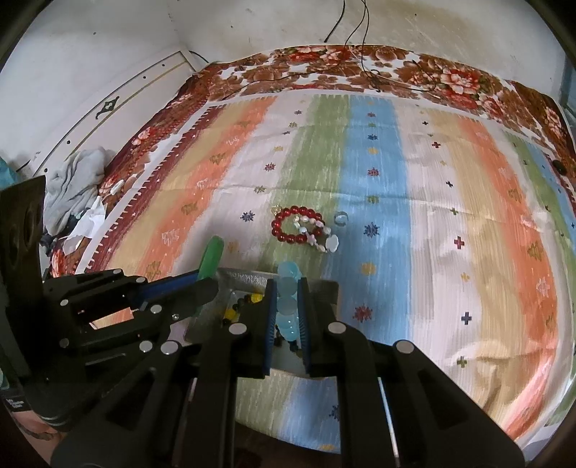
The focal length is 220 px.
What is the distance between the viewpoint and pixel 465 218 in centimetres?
26.9

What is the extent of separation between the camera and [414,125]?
1.372 feet

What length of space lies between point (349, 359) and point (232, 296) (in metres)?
0.231

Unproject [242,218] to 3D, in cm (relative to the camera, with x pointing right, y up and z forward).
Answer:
(-7.2, 2.3, 34.7)

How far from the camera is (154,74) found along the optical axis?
2.425ft

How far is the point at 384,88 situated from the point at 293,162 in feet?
1.522

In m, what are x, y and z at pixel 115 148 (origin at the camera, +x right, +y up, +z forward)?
(-0.721, 0.353, 0.661)

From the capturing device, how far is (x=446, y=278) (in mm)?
228

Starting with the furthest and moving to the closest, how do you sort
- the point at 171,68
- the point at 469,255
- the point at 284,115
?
the point at 171,68 > the point at 284,115 > the point at 469,255

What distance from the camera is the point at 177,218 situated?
0.376 metres

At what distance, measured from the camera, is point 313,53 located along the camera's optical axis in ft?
2.428

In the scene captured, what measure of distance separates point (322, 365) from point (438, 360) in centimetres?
22.0

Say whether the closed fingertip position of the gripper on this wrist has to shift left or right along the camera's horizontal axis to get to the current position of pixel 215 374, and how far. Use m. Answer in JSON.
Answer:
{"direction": "left", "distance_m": 0.024}

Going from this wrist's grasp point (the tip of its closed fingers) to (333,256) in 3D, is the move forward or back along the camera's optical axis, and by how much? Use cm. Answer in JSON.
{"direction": "forward", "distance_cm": 15.6}

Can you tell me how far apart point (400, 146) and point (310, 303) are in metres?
0.409

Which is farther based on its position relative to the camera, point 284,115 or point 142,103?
point 142,103

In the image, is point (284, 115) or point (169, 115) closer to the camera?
point (284, 115)

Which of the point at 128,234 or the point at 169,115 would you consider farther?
the point at 169,115

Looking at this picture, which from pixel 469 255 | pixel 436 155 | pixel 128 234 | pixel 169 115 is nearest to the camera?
pixel 469 255

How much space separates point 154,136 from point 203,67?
2.035ft

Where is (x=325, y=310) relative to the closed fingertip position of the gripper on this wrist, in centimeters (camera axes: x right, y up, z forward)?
(1.5, 0.3, -3.7)

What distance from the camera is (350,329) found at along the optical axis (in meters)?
0.076

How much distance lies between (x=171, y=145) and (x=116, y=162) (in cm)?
28.3

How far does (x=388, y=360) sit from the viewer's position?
6.4 cm

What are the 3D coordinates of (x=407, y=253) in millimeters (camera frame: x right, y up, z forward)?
(158, -27, 263)

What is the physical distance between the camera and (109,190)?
1.604 feet

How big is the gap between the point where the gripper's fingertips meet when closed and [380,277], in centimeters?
16.9
